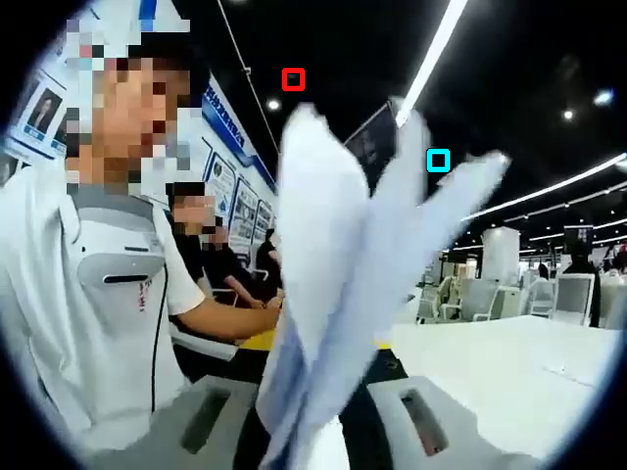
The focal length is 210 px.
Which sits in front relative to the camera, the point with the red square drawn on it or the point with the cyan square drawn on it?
The point with the red square drawn on it
